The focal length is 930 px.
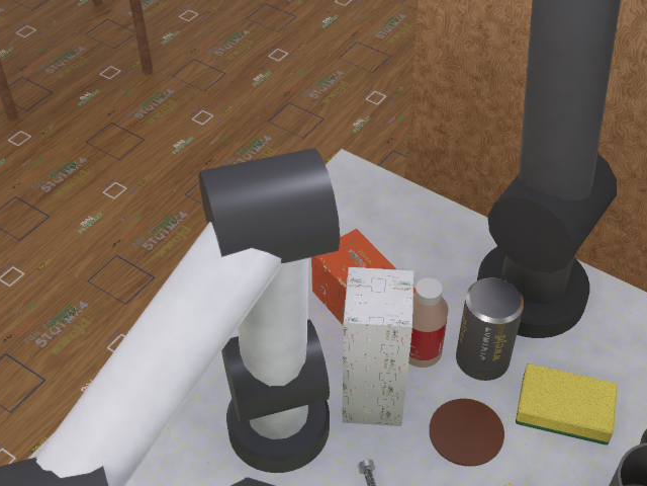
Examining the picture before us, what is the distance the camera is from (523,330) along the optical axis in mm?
1151

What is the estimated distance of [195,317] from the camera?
719mm

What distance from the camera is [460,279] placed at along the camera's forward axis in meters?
1.23

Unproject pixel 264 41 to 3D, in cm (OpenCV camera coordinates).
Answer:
(-17.0, -58.1, 269.9)

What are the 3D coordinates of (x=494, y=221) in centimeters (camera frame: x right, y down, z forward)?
(19.8, -2.5, 107.1)

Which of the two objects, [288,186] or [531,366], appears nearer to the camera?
[288,186]

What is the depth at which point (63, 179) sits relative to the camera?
7.618 ft

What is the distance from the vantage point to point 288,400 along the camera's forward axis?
3.151 ft

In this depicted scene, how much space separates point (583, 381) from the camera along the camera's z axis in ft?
3.56

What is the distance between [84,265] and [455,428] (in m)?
1.28

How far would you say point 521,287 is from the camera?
1.14 meters

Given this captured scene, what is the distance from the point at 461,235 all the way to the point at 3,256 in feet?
4.17

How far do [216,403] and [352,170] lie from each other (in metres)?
0.43

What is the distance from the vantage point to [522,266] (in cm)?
111.9

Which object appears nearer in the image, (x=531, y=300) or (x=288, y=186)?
(x=288, y=186)

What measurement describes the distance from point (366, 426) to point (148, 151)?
146.8 cm

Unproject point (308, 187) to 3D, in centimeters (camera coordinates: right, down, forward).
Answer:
(-1.1, -4.3, 73.3)

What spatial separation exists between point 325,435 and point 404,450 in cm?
9.4

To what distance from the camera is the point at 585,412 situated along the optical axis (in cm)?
105.7

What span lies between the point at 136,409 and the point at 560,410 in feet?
1.79
